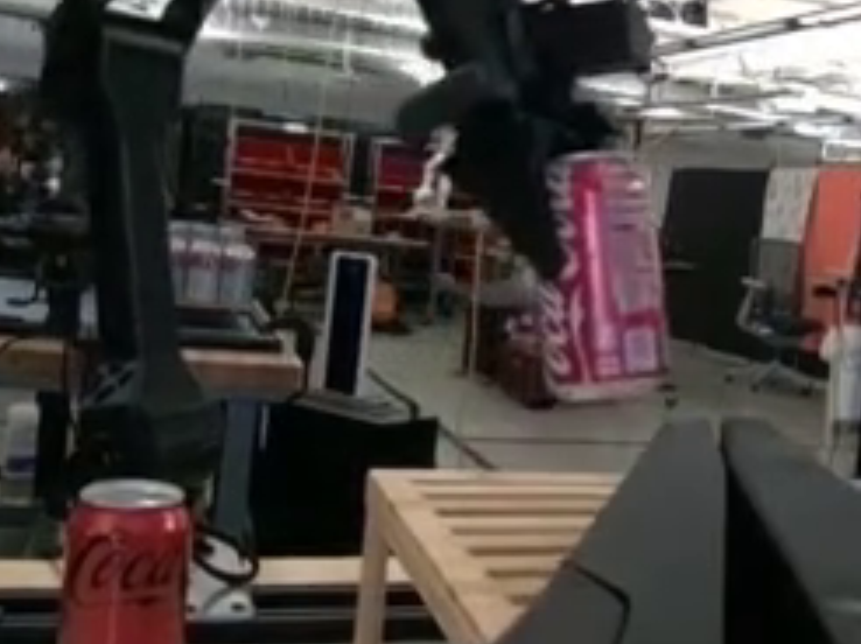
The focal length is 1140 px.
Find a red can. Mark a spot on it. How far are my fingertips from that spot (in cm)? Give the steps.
Where the fingertips would meet: at (701, 490), depth ≈ 10.9 cm
Red can: at (124, 596), depth ≈ 59.8 cm
Ahead = object depth − fingertip depth = 59.8 − 10.9 = 48.9 cm
Right of the fingertips ≈ -25.6 cm
Down from the fingertips ≈ 14.0 cm
Straight-line distance = √(ahead² + right² + down²) = √(48.9² + (-25.6)² + 14.0²) = 56.9 cm
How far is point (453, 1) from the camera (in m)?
0.587
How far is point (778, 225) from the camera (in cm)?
454.2
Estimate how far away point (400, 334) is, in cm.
508.2
